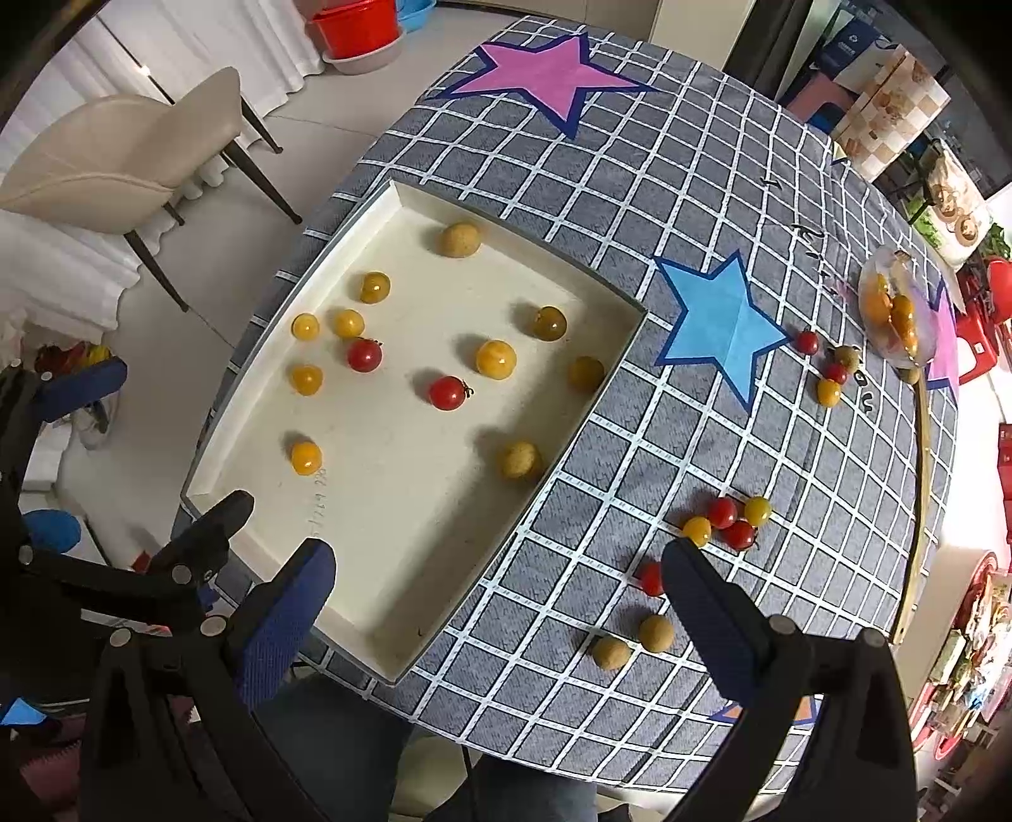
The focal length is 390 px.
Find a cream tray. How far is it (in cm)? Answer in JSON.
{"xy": [608, 374], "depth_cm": 22.6}
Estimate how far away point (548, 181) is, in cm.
26.8
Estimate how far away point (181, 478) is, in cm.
83.4
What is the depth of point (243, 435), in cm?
25.3
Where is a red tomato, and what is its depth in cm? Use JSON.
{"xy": [448, 392], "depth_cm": 23.2}
